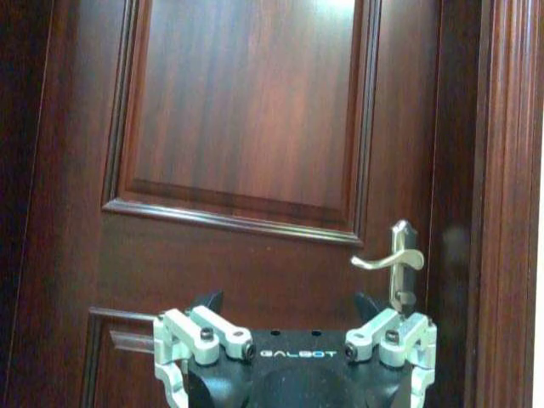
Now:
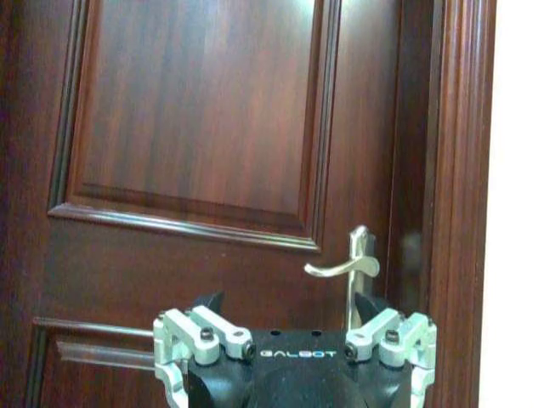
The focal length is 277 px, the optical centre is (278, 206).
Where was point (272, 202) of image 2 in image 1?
[315, 198]
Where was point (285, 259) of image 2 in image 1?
[328, 253]
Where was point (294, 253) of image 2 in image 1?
[336, 247]
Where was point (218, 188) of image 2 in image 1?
[262, 184]
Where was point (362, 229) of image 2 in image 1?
[404, 223]
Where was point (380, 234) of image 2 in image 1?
[422, 229]
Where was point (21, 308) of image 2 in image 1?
[78, 299]
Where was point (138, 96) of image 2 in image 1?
[185, 95]
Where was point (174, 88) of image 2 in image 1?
[220, 88]
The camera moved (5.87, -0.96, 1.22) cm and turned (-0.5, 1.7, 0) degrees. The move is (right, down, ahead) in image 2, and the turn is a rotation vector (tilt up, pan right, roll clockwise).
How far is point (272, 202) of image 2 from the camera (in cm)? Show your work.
In image 1: (315, 198)
Lens distortion: small
Without the rotation = (315, 198) rotated by (0.5, -1.7, 0) degrees = (307, 196)
Shift in x = 307 − 272 = 35 px
Pixels from centre = 307 − 278 = 29 px
Depth = (focal length × move right − pixels from centre × move ahead) / shift = (277 × 5.87 − 29 × 1.22) / 35 = (1625.99 − 35.38) / 35 = 1590.61 / 35 = 45.4 cm
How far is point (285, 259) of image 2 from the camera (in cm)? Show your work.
In image 1: (328, 253)
Lens distortion: small, but non-square pixels can throw off triangulation
Depth by eye ≈ 45.4 cm
